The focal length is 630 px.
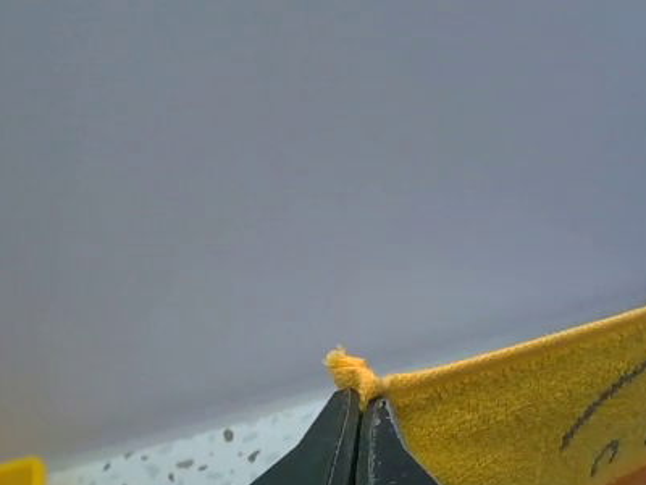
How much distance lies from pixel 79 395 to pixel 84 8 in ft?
1.396

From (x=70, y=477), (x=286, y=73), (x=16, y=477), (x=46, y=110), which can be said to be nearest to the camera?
(x=46, y=110)

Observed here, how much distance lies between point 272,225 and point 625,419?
0.545m

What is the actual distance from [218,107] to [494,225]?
378 millimetres

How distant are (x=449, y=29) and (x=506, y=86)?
100 mm

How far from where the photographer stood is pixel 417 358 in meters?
0.888

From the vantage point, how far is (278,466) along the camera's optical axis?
9.8cm

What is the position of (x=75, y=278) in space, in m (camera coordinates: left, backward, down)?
(0.251, -0.674, 0.039)

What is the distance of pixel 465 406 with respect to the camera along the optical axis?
6.07 inches

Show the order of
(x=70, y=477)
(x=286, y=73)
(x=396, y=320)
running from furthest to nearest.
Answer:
(x=396, y=320), (x=70, y=477), (x=286, y=73)

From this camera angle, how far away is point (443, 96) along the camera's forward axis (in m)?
0.680

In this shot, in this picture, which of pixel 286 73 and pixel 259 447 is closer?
pixel 286 73

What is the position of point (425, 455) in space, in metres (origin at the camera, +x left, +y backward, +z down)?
(-0.025, -0.151, 0.053)

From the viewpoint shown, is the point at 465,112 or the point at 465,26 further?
the point at 465,112

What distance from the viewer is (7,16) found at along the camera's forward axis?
540mm

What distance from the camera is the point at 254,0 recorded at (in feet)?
1.903

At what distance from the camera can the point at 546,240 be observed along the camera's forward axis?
0.842 meters

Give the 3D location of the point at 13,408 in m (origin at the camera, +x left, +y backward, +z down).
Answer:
(0.346, -0.733, 0.187)

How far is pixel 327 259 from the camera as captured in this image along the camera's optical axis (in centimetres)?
75.0

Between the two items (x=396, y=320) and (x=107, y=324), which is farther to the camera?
(x=396, y=320)

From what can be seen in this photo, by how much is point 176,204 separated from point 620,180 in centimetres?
57.5

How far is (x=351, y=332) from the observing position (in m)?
0.823

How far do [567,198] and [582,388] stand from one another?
69.4cm
